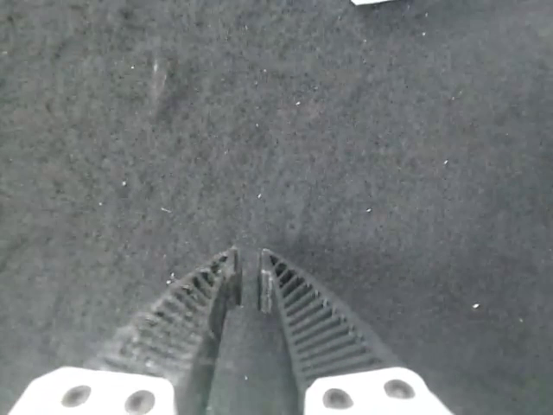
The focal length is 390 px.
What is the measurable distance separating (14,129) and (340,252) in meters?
0.125

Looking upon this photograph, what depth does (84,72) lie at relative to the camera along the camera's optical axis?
14.4 cm

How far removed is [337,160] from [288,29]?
0.164ft

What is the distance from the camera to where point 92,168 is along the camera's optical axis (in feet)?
0.460

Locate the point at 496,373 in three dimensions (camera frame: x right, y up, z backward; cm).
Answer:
(7.2, -5.5, -12.6)

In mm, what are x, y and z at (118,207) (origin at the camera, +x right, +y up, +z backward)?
(-54, -2, -139)

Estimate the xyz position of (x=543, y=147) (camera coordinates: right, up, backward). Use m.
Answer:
(0.091, 0.018, -0.131)

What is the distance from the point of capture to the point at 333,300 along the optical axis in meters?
0.101

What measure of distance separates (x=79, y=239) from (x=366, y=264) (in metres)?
0.100

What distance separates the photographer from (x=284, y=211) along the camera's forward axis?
0.442 feet

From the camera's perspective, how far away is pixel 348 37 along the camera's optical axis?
0.455ft

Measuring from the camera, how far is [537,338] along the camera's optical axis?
12.6 centimetres

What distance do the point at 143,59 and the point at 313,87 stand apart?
62mm

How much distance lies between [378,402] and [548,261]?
9.1cm

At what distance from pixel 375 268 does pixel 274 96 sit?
0.225ft

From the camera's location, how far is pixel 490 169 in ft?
0.432

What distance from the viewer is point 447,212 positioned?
0.131 metres

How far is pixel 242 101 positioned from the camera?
139mm
